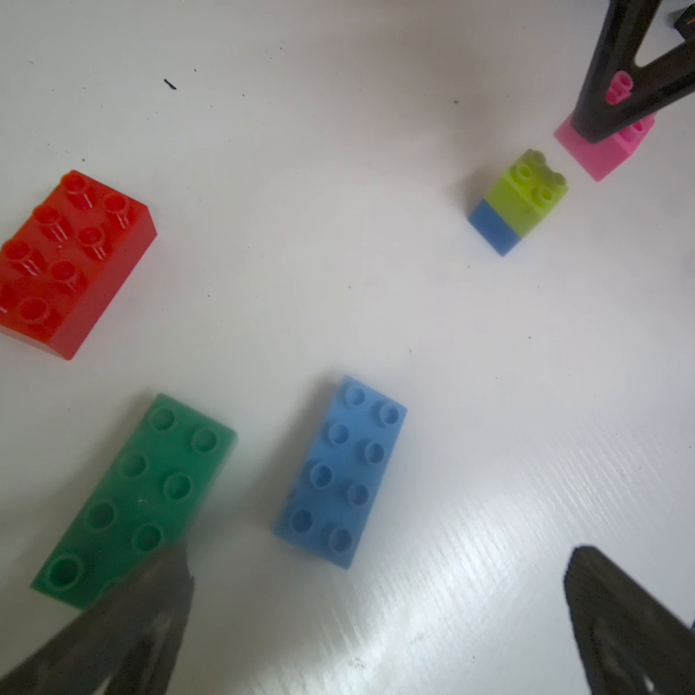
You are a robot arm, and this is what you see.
measured distance the red brick @ 58,259 to the green brick @ 136,493 = 3 in
depth to the green brick @ 136,493 = 5 in
